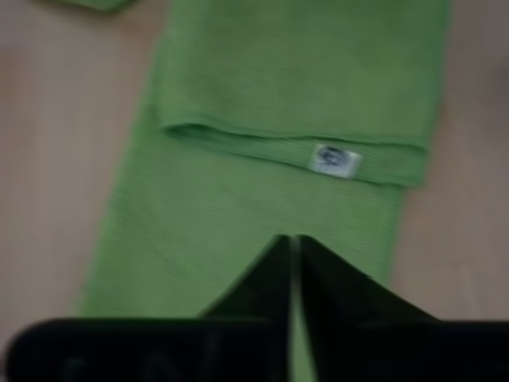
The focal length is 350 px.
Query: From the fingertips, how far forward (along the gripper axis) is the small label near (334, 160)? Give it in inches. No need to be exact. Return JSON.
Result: {"result_in": 3}
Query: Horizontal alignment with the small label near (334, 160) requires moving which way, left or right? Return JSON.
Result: {"result": "right"}
